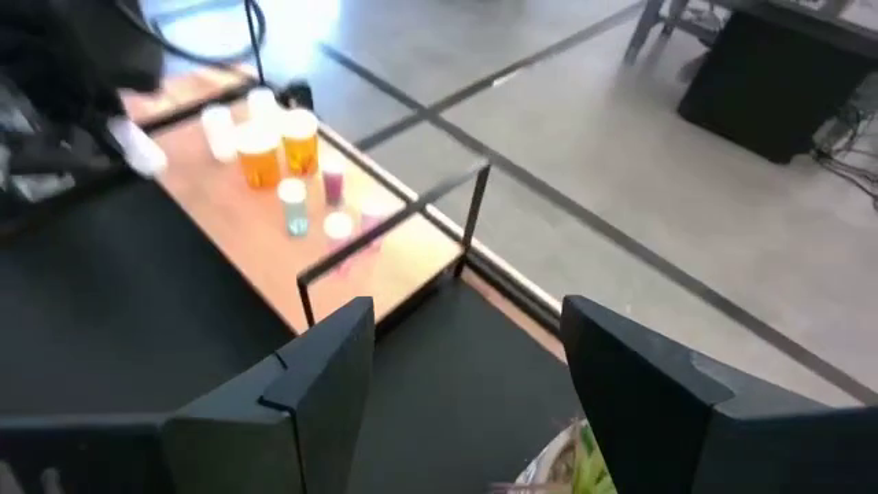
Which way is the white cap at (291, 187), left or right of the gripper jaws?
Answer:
left
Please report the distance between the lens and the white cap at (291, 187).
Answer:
approximately 459 millimetres
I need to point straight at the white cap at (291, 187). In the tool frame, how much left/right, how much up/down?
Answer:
159 millimetres to the left, 51 millimetres down
